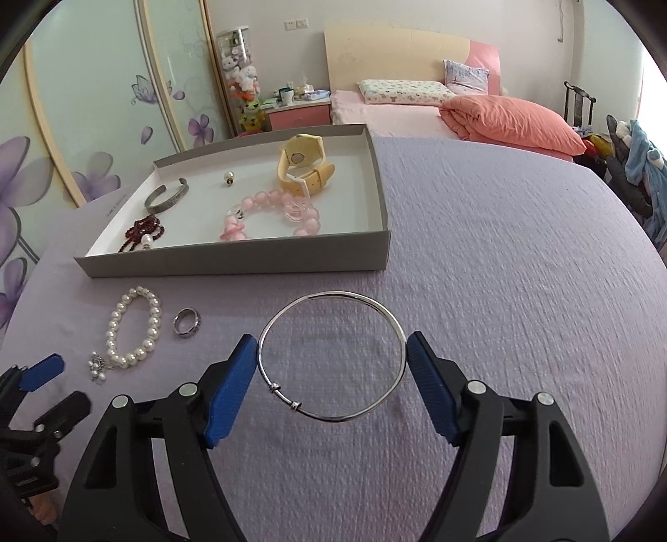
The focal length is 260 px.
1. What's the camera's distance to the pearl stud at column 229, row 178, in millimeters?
267 millimeters or so.
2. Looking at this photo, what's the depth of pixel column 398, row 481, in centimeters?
The depth is 8.9 centimeters.
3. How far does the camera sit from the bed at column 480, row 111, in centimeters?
About 79.1 centimeters from the camera.
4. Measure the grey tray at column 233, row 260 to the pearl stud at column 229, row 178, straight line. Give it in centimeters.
I get 15.2 centimeters.
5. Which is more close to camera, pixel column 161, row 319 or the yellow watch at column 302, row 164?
Looks like pixel column 161, row 319.
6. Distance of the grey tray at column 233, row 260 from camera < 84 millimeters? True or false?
False
